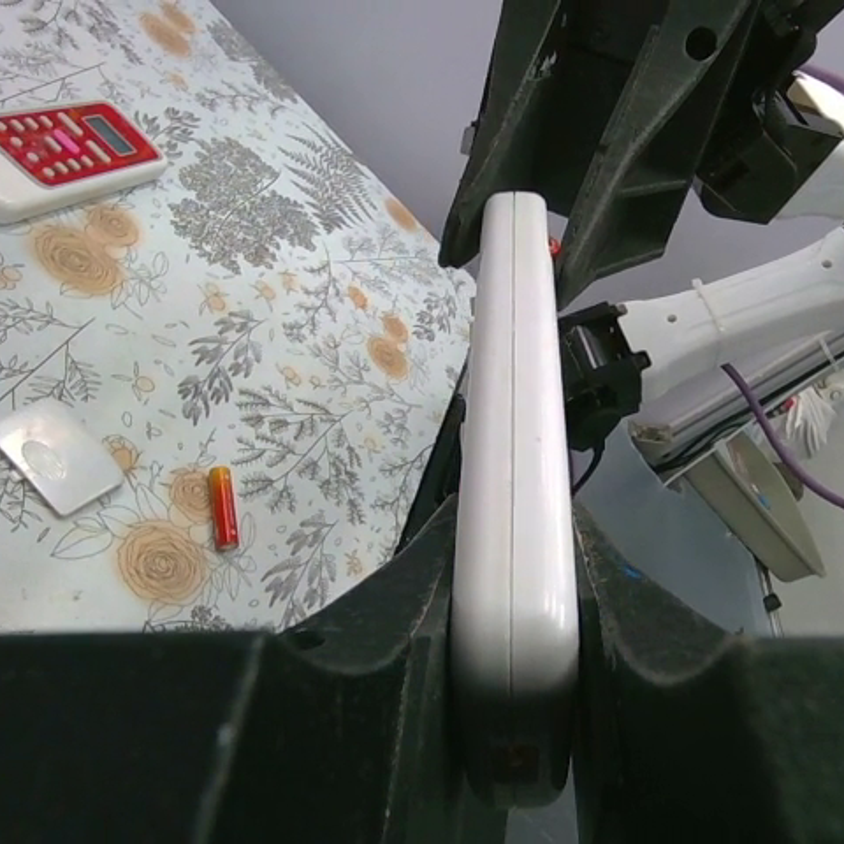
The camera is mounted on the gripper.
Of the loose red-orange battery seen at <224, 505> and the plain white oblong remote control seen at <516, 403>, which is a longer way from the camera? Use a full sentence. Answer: Of the two, the loose red-orange battery seen at <224, 505> and the plain white oblong remote control seen at <516, 403>, the farther is the loose red-orange battery.
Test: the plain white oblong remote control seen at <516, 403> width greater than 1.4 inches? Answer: nope
